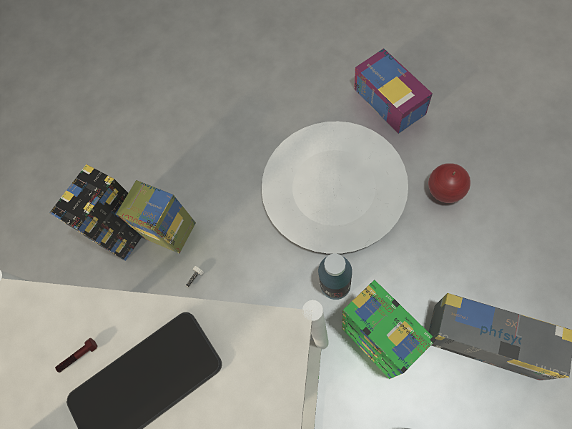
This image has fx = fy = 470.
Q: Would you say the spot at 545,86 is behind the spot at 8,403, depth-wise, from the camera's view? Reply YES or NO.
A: YES
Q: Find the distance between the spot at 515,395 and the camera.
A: 0.695 m
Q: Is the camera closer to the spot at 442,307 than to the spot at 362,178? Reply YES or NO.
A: YES
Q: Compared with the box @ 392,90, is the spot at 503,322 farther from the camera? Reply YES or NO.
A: NO
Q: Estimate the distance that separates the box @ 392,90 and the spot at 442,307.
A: 0.391 m
